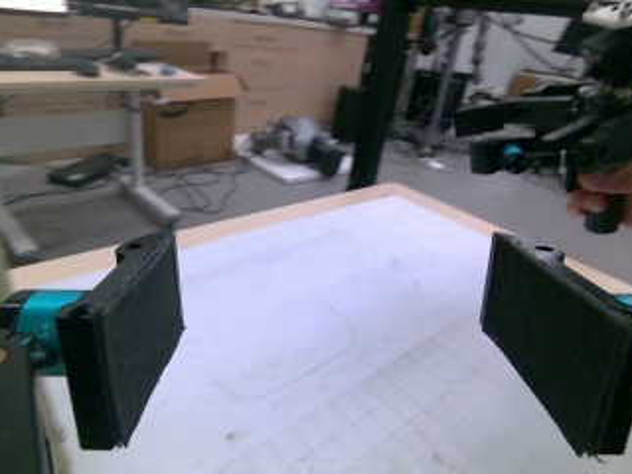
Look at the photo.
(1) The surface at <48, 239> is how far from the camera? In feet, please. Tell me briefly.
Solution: The range from the camera to the surface at <48, 239> is 5.4 ft.
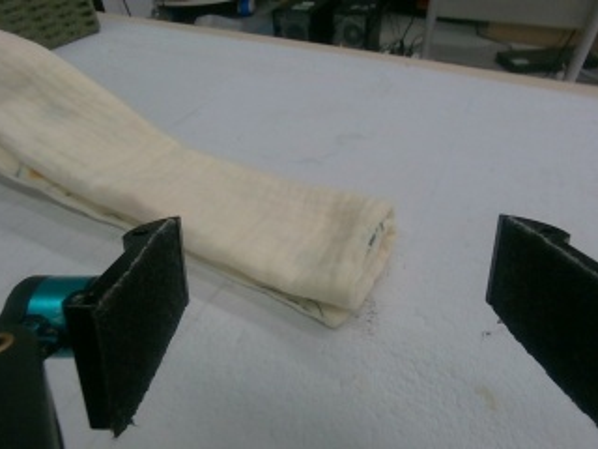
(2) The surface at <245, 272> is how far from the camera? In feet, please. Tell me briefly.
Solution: The range from the camera to the surface at <245, 272> is 0.6 ft.
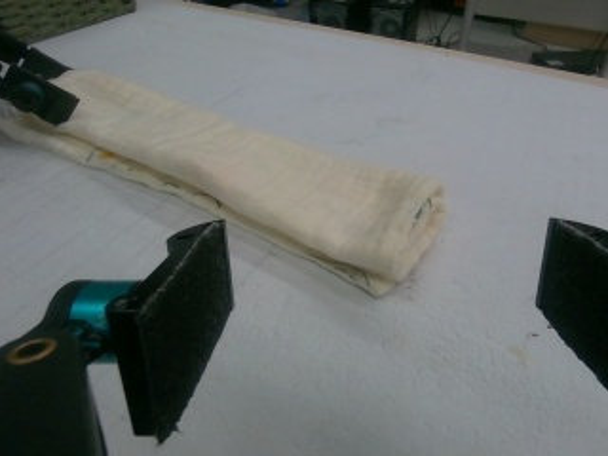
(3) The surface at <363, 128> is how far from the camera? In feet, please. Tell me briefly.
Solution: The range from the camera to the surface at <363, 128> is 1.0 ft.
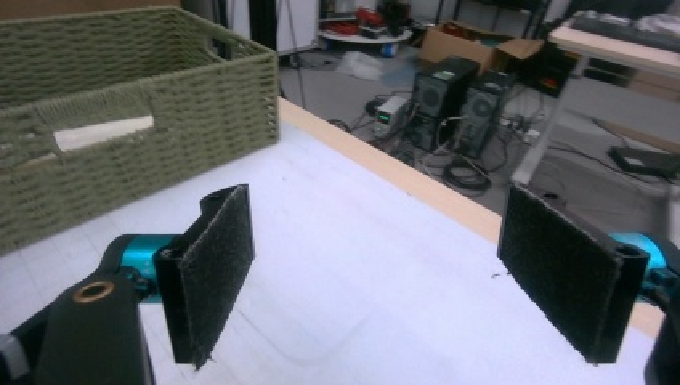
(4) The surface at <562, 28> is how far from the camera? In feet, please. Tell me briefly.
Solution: The range from the camera to the surface at <562, 28> is 4.0 ft.
